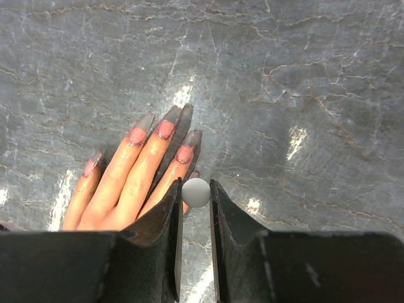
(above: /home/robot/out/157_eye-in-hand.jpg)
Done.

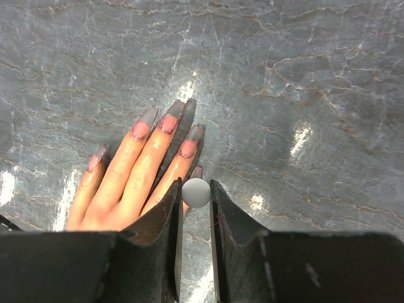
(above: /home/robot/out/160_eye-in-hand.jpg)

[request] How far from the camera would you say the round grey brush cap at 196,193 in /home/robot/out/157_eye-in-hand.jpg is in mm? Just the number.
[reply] 140
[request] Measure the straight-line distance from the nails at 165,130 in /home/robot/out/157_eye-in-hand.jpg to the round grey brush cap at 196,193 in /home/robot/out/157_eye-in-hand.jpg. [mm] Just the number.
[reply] 49
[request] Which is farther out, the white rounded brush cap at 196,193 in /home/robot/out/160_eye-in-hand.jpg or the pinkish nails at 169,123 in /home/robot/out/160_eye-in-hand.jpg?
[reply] pinkish nails
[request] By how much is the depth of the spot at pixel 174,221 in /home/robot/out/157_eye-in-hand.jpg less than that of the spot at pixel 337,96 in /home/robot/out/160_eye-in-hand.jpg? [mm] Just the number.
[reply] 36
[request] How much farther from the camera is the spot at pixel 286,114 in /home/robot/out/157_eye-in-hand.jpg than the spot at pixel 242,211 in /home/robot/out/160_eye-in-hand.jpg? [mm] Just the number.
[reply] 64
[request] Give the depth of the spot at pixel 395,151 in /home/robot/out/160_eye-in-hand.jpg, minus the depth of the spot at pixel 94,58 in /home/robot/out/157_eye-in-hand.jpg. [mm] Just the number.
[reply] -38
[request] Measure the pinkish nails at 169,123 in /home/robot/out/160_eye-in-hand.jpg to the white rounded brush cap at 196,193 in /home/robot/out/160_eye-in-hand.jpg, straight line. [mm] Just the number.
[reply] 51
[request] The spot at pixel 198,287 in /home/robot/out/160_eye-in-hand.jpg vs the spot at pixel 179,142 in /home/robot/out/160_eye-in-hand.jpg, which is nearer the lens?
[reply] spot at pixel 179,142 in /home/robot/out/160_eye-in-hand.jpg
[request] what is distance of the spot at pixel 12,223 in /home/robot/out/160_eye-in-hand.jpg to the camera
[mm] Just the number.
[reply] 265
